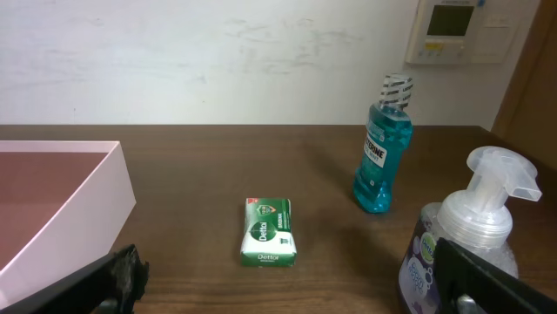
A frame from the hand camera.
(1) Which direction, left or right as seen in the image, should the pump bottle @ (468, 219) be nudged to get it farther from the green soap packet @ (267, 249)? Answer in JSON.
Solution: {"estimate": "right"}
(2) Which piece, left or right, would the green soap packet @ (267, 249) land in if the picture were sliced top to bottom at a point between the green soap packet @ (267, 249) and the pump bottle @ (468, 219)? Answer in JSON.
Solution: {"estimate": "left"}
(3) With scissors working up from the picture's bottom, which of the teal mouthwash bottle @ (389, 125) or the pump bottle @ (468, 219) do they reach first? Answer in JSON.
Solution: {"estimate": "the pump bottle"}
(4) If you crop this photo a little at a time from the bottom edge, which of the green soap packet @ (267, 249) or the teal mouthwash bottle @ (389, 125) gets cut off first? Answer in JSON.
Solution: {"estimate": "the green soap packet"}
